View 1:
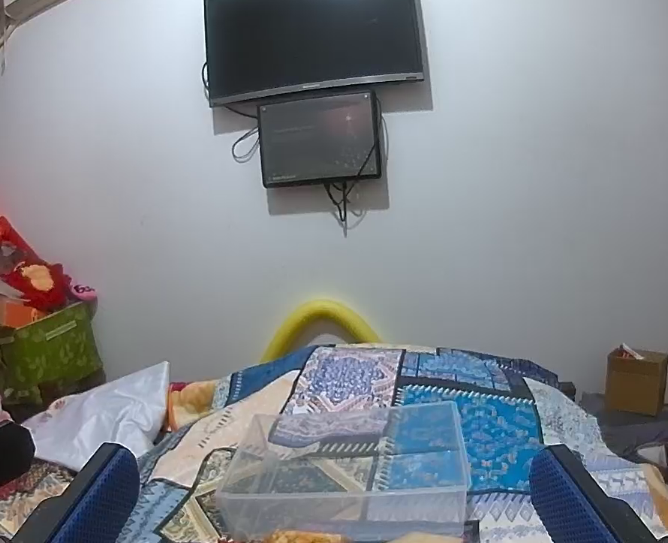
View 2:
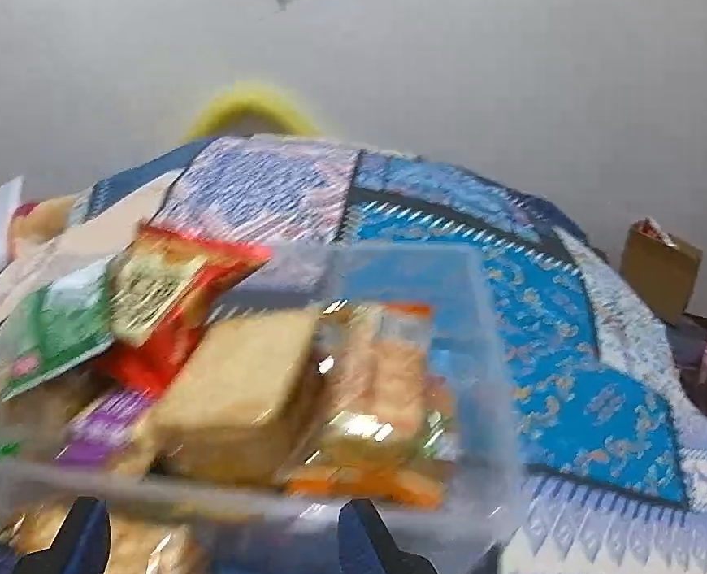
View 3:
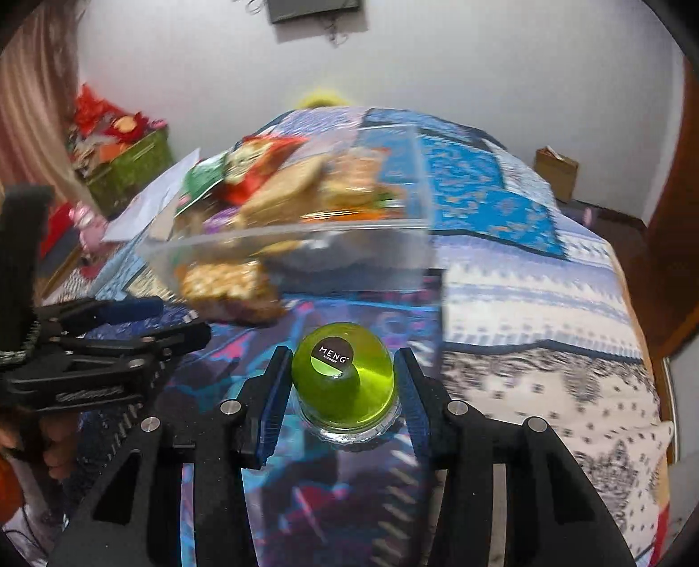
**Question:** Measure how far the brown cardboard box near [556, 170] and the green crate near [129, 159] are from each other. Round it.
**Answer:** I get 202 cm.

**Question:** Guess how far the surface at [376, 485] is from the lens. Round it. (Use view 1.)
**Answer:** 50 cm.

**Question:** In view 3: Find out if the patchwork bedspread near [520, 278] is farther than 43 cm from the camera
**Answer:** no

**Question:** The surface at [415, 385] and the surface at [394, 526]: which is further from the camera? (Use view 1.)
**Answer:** It would be the surface at [415, 385].

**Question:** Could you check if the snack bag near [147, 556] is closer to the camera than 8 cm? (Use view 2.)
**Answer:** no

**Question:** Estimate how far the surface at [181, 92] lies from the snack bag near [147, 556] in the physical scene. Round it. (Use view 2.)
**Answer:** The distance is about 129 cm.

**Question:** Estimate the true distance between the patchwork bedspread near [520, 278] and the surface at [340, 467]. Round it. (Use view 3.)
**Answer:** I'd say 20 cm.

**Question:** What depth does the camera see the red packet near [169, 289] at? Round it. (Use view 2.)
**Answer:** It's roughly 23 cm from the lens.

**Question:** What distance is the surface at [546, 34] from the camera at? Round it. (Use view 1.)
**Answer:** About 132 cm from the camera.

